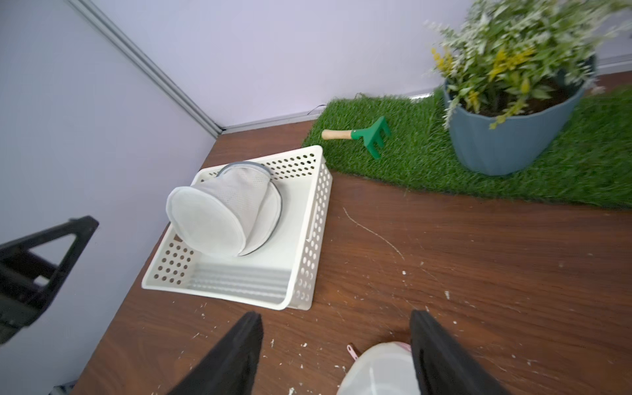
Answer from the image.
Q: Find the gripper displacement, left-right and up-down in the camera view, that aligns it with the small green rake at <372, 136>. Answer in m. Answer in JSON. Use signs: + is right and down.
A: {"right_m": 0.083, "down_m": -0.001}
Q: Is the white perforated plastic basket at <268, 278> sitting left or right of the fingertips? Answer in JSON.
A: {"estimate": "left"}
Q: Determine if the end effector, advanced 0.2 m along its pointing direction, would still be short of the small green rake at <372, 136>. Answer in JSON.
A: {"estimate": true}
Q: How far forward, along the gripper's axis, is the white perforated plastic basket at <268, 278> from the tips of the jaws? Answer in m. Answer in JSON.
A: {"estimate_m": 0.240}
